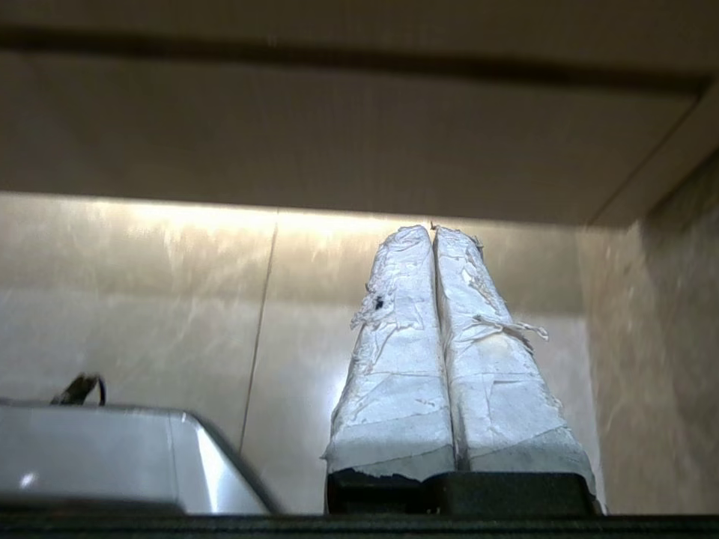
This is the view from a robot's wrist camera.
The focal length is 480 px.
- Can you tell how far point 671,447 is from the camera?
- About 591 millimeters.
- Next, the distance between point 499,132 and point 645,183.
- About 216 millimeters apart.
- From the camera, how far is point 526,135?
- The depth is 515 millimeters.
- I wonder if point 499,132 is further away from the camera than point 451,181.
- no
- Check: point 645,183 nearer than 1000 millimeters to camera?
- yes
